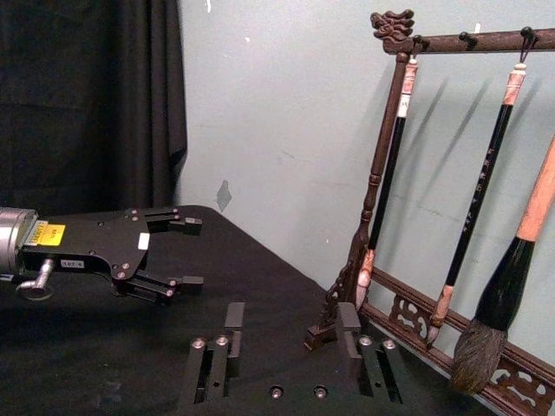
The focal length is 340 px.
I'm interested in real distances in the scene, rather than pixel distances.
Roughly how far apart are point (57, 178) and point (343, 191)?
0.713m

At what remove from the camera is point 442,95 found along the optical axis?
0.356 metres

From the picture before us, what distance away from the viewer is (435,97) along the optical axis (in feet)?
1.188

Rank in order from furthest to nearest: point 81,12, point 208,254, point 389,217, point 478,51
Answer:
point 81,12 > point 208,254 > point 389,217 > point 478,51

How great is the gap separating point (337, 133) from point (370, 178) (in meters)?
0.141

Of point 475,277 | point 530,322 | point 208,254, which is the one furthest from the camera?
point 208,254

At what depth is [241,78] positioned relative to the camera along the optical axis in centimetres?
66.9

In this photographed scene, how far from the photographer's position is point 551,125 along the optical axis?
0.934 ft

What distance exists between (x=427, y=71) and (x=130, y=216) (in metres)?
0.344

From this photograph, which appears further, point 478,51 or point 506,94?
point 478,51

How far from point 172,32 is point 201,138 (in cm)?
27.5

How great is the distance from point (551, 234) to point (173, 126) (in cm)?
81.9

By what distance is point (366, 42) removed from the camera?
428mm

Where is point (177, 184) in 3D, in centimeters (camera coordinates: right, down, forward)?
(-28.8, -7.1, 100.4)

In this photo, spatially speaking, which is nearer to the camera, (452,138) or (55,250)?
(55,250)

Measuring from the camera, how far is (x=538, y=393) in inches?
10.38

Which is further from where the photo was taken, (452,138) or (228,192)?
(228,192)

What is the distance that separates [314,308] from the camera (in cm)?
47.1

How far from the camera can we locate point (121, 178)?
919mm

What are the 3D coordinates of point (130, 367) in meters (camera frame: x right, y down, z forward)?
(-0.145, 0.159, 0.339)

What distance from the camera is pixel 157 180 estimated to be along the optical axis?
92.6 cm

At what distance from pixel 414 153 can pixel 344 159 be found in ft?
0.356

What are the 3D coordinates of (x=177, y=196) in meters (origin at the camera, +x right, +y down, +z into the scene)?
(-0.290, -0.035, 1.011)
